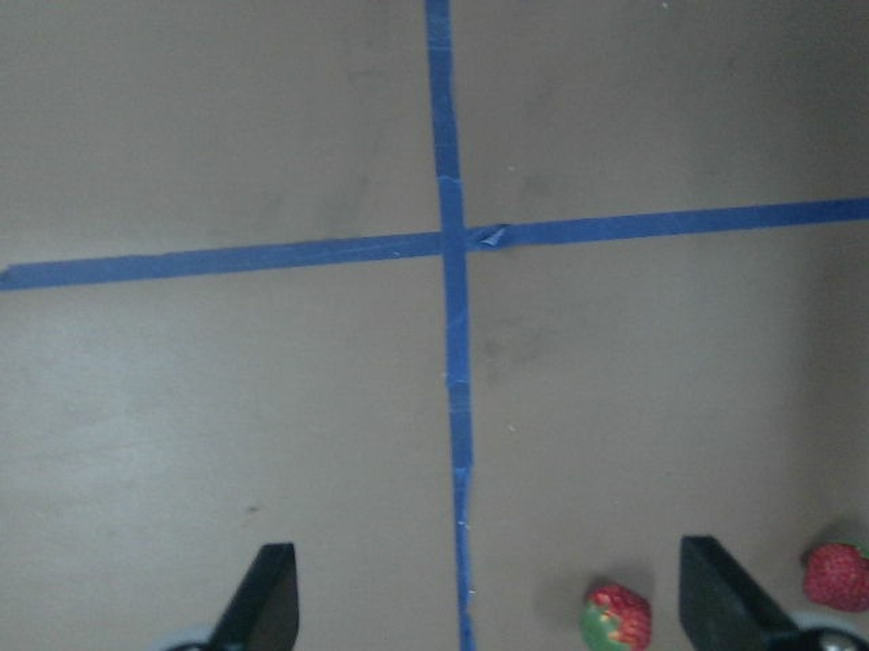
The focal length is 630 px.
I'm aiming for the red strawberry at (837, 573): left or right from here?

right

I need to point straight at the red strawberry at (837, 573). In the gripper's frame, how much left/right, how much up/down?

17.5 centimetres to the right and 7.2 centimetres down

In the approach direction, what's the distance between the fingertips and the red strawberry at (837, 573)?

13.0 centimetres

